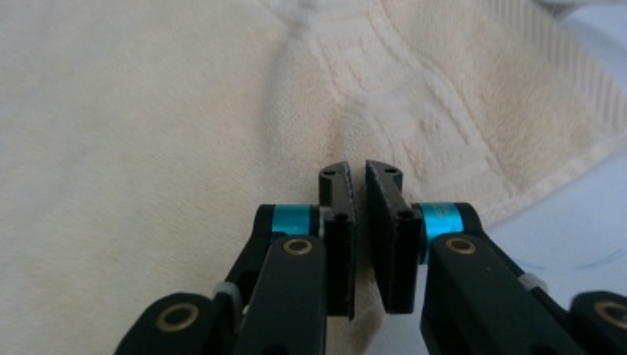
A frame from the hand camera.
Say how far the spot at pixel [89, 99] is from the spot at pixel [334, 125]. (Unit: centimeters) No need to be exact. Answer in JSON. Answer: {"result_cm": 12}
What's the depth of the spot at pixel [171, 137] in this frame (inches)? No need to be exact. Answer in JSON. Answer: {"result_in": 6}
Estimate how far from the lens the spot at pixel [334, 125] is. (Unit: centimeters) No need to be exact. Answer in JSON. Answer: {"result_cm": 12}
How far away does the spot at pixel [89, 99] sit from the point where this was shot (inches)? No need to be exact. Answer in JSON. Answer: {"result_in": 6}
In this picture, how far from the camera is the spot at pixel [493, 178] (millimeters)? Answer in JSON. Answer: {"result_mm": 102}
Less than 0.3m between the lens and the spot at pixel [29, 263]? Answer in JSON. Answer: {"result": true}
